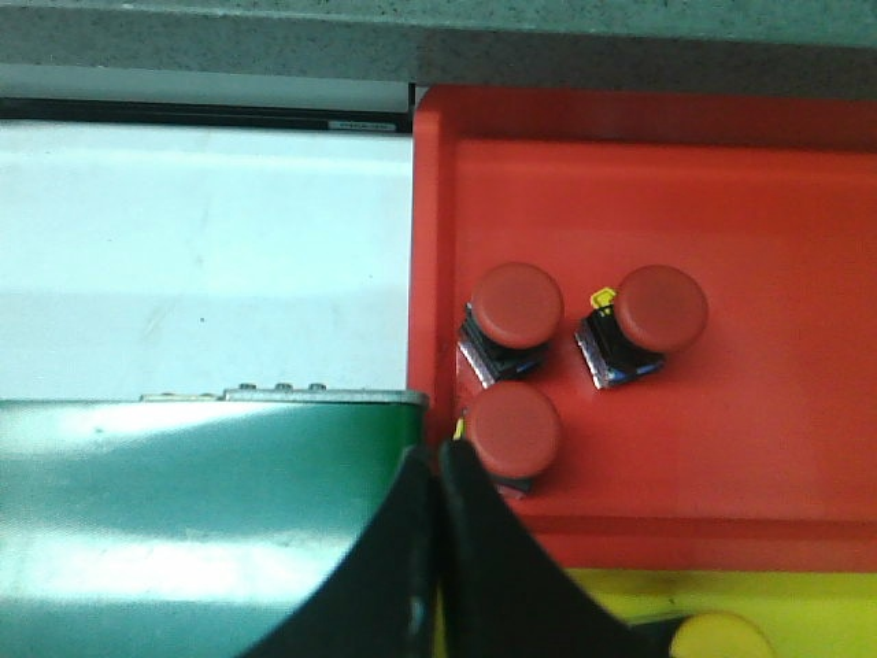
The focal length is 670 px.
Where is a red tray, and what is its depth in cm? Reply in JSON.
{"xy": [732, 459], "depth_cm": 32.6}
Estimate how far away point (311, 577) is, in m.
0.244
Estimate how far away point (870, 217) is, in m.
0.379
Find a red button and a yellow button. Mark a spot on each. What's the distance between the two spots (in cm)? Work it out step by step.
Red button: at (515, 298), depth ~ 27.5 cm
Yellow button: at (714, 634), depth ~ 23.2 cm
Difference across the image ~ 13.1 cm
Depth difference = 27.5 - 23.2 = 4.3 cm
Total distance = sqrt(difference across the image**2 + depth difference**2) = sqrt(13.1**2 + 4.3**2) = 13.8 cm
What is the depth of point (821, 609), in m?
0.303
